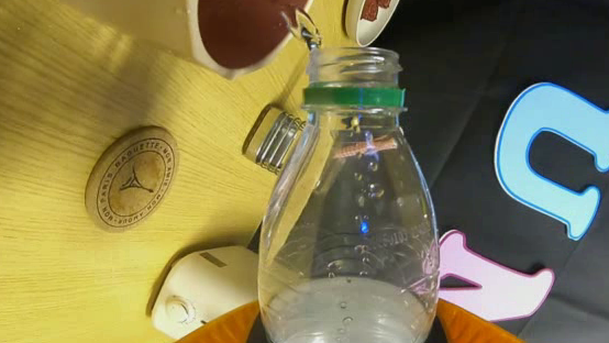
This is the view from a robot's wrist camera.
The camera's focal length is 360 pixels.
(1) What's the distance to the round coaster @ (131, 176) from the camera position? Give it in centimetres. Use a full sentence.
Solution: The range from the camera to the round coaster @ (131, 176) is 26 cm.
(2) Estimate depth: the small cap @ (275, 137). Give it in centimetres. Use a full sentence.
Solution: Relative to the camera, the small cap @ (275, 137) sits at a depth of 41 cm.
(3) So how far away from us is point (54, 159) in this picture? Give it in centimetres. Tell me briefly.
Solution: The picture puts point (54, 159) at a depth of 19 cm.
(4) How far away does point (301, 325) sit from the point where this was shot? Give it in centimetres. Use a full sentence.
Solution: Relative to the camera, point (301, 325) sits at a depth of 10 cm.
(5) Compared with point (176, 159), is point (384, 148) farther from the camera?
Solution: no
